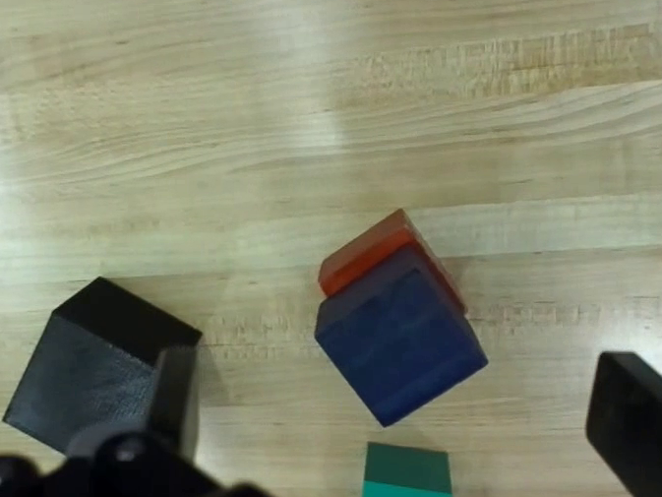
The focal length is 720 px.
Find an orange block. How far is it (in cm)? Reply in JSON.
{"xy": [392, 233], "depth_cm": 33.2}
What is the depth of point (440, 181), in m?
0.365
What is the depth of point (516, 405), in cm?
39.1
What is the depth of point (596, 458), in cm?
39.3
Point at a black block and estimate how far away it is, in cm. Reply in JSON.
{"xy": [87, 383], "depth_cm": 34.4}
